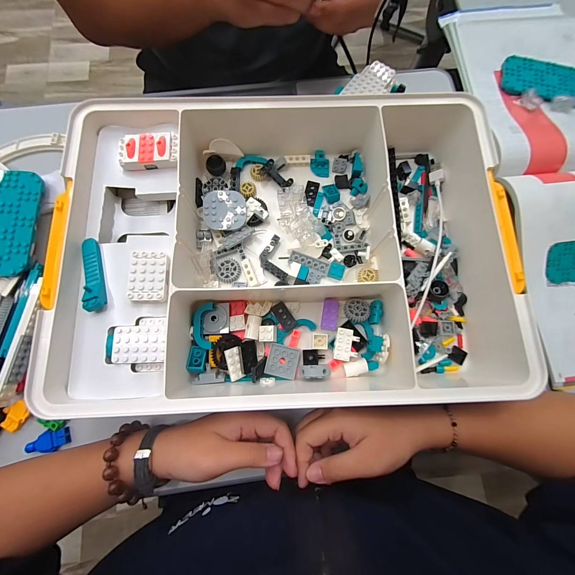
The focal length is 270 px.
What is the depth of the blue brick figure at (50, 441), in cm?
27.7
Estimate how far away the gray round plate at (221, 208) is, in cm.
31.3
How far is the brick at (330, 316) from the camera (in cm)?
29.7
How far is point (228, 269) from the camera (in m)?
0.308
